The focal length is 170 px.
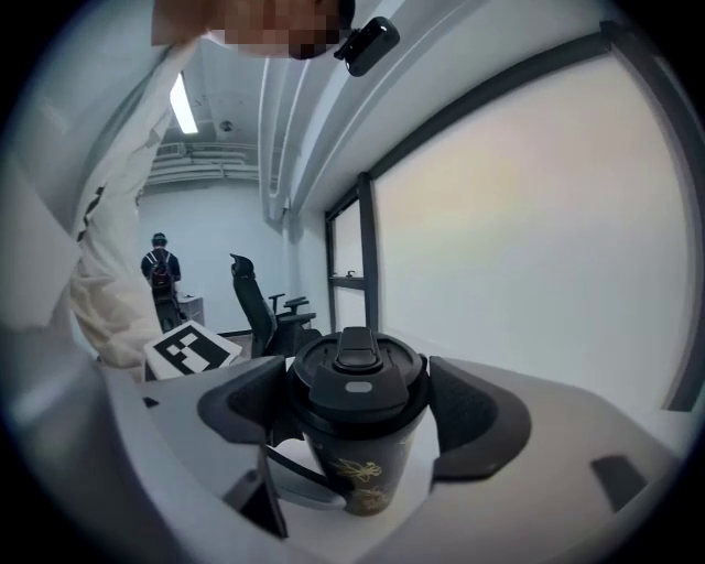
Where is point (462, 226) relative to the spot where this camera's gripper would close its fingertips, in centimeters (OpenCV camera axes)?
(50.5, -29.1, 56.1)

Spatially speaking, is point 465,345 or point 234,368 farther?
point 465,345

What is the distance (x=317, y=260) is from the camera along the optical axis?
2076mm

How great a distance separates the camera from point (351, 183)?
1.422m

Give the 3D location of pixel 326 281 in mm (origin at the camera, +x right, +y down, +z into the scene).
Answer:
(-349, 44, 2115)

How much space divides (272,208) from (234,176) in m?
0.844

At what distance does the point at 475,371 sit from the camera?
0.071 m

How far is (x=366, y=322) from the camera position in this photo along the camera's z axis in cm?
128.4

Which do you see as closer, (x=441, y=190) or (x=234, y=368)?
(x=234, y=368)

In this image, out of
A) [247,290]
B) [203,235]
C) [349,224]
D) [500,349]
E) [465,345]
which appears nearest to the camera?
[500,349]

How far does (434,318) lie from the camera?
0.833m

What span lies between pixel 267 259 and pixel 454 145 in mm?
2647

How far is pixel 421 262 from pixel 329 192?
1.222m

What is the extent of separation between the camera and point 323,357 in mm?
99

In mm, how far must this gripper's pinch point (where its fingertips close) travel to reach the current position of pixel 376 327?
1224

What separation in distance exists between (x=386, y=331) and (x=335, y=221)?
139.1cm

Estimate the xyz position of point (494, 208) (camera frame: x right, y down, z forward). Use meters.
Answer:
(0.568, -0.281, 0.525)

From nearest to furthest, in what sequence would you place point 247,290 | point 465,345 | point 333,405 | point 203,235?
point 333,405, point 465,345, point 247,290, point 203,235

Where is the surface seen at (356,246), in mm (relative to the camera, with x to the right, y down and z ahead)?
(25, -300, 1542)

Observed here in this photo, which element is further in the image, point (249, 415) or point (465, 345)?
point (465, 345)

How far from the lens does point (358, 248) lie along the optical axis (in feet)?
4.954

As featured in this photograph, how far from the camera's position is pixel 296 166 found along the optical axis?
1.373 metres

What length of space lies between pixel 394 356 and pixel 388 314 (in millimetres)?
1139

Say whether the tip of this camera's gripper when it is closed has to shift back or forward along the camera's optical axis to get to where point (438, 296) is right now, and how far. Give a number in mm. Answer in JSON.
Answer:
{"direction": "forward", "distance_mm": 700}

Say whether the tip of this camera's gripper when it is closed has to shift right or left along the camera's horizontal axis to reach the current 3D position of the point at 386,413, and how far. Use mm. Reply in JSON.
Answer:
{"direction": "right", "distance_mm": 22}

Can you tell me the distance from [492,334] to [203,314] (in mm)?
3247

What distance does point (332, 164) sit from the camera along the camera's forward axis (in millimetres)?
1142
